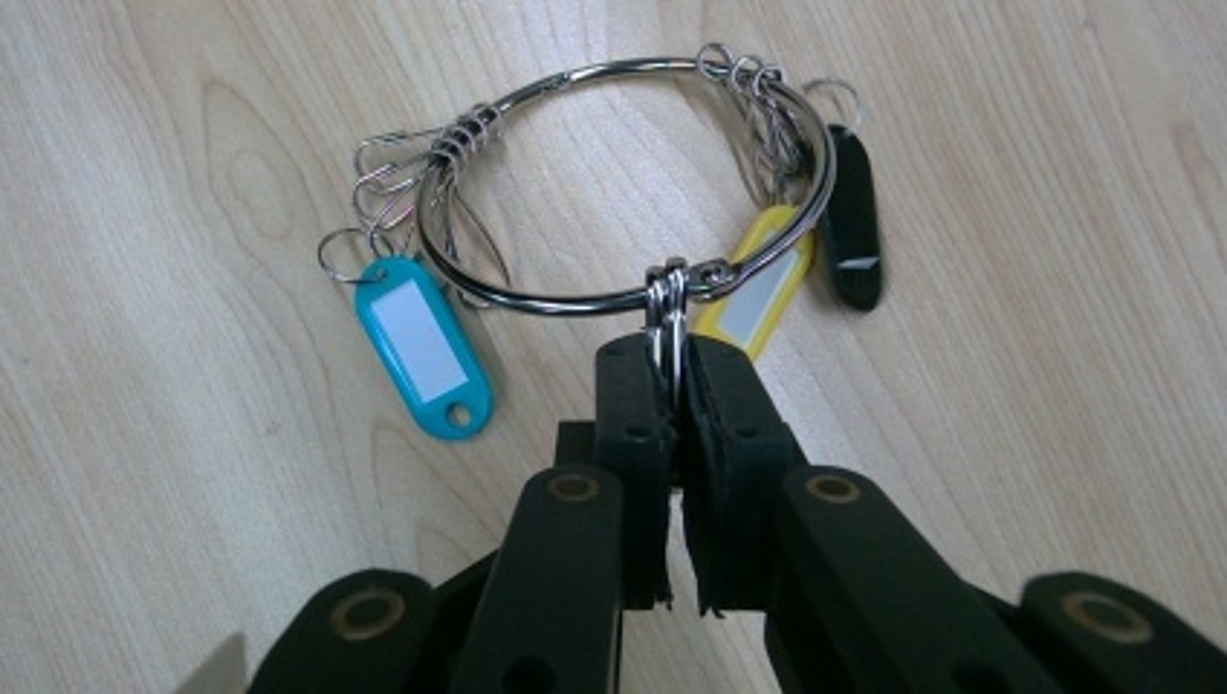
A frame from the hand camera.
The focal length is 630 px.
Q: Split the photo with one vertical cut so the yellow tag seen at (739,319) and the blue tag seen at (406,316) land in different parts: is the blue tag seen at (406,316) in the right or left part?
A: left
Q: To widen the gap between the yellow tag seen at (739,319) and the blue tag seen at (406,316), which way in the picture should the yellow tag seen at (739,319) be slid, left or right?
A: right
